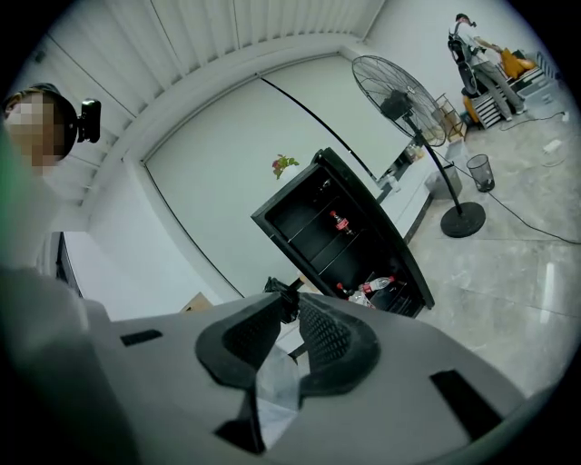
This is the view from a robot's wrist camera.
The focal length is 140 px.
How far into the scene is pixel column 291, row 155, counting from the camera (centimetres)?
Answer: approximately 120.0 centimetres
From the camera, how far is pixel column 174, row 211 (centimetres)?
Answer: approximately 110.3 centimetres
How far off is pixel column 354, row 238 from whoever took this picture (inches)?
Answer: approximately 24.6 inches
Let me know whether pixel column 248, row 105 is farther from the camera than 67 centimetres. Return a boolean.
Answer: true
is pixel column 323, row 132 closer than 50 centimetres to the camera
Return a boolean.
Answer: false
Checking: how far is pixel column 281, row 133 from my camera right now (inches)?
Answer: approximately 47.2 inches
